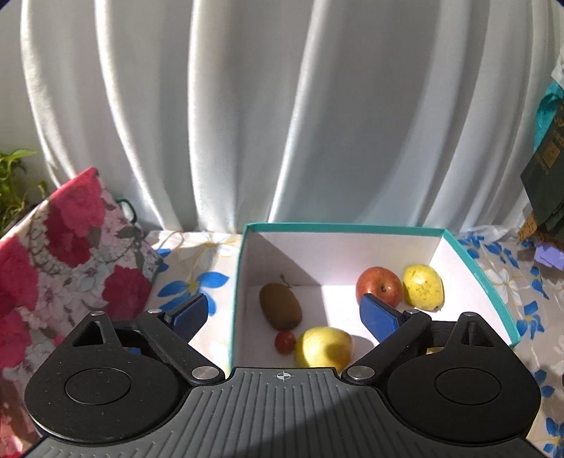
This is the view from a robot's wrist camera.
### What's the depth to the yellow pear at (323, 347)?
about 9.5 inches

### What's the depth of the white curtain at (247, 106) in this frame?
about 13.3 inches

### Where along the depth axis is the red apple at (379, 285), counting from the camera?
about 12.4 inches

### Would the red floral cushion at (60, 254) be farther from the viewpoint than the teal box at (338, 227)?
nope

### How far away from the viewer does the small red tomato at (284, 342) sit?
about 11.0 inches

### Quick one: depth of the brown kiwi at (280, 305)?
about 12.2 inches

